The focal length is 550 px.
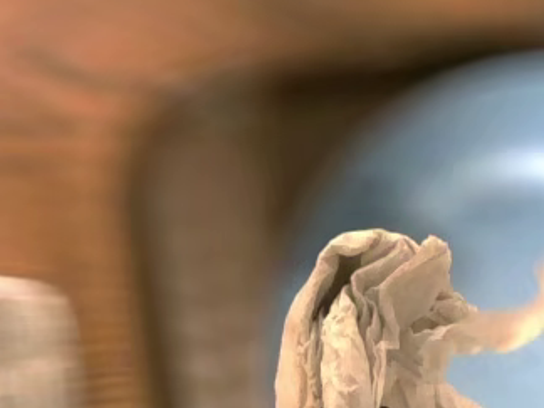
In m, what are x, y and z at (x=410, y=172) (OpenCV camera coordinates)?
(0.055, -0.013, 0.211)

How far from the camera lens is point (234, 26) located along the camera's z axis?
249 millimetres

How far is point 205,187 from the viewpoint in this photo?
0.240 m

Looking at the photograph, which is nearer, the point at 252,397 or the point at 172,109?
the point at 252,397

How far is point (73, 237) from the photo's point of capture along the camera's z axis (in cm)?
24.5

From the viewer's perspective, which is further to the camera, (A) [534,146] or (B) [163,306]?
(B) [163,306]

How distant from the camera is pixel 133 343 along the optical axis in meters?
0.234

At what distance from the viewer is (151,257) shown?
23.9 cm

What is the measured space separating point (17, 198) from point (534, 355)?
0.228m

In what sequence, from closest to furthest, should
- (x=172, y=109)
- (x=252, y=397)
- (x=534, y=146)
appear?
(x=534, y=146) < (x=252, y=397) < (x=172, y=109)

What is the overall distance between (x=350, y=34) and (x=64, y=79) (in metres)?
0.127

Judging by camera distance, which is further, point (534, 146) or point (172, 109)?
point (172, 109)

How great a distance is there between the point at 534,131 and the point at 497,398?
0.107 m

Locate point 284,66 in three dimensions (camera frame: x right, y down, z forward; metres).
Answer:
(0.006, -0.059, 0.242)

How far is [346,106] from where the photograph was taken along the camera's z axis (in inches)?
9.29

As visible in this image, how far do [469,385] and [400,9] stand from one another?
163 millimetres

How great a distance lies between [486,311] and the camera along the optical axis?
0.688 feet

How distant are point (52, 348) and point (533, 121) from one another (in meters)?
0.213

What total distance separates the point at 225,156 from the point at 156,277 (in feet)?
0.193

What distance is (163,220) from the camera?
9.47 inches

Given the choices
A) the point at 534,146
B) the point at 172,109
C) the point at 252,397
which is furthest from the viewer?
the point at 172,109

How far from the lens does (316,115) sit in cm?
23.8

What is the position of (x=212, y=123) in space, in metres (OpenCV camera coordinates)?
(-0.024, -0.034, 0.244)
